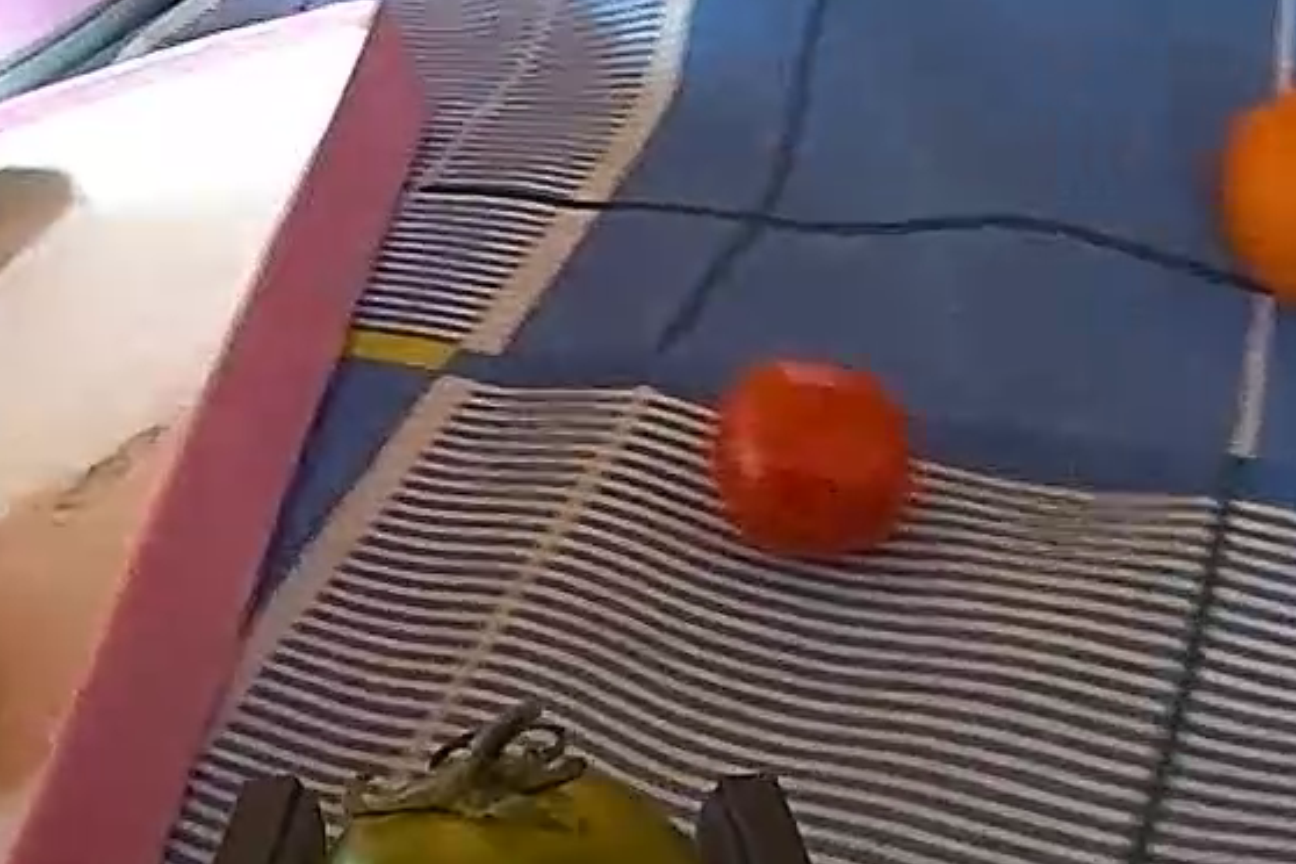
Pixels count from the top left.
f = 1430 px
The red tomato has a width of 1 inch.
